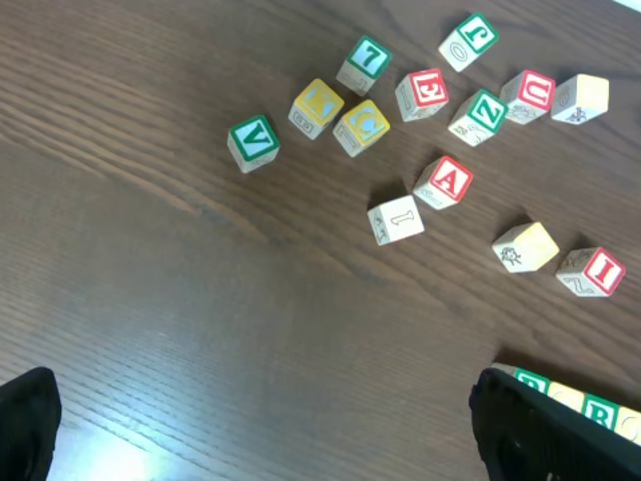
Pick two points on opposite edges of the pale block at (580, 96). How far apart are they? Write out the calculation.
Real size ~ 4.2 cm
Opposite edges: (580, 75), (580, 123)
Size in pixels = 123 - 75 = 48 px
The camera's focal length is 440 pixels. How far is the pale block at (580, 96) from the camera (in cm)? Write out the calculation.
Distance from the camera = focal length * real size / size in pixels = 440 * 4.2 / 48 = 38.5 cm
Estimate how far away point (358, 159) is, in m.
0.371
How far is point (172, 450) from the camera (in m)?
0.324
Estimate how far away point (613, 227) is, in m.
0.391
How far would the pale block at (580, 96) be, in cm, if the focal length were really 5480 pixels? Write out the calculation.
Distance from the camera = focal length * real size / size in pixels = 5480 * 4.2 / 48 = 479.5 cm
